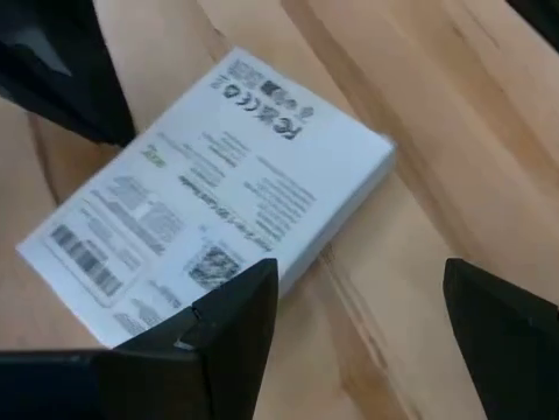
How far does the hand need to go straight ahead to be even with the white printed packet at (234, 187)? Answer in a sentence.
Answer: The white printed packet is 0.026 m ahead.
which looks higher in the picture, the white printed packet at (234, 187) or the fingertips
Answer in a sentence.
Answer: The white printed packet at (234, 187) is higher in the picture.
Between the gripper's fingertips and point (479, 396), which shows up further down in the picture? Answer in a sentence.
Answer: Point (479, 396) is further down in the picture.
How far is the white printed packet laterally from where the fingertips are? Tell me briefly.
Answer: About 0.044 m left.
